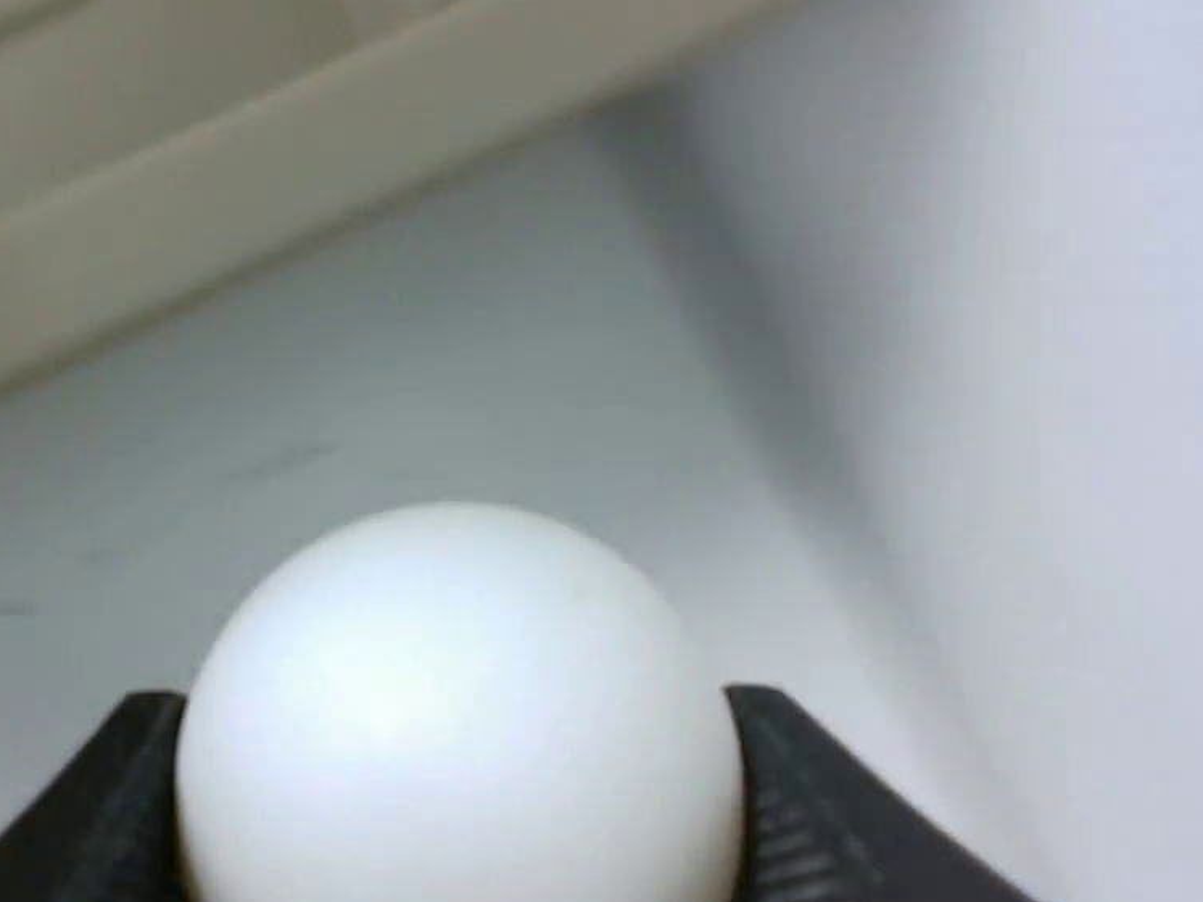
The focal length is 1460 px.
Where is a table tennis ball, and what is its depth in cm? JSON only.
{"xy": [459, 761], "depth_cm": 9.3}
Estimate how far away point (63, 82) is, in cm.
21.2
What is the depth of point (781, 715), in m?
0.108
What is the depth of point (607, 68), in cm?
13.0
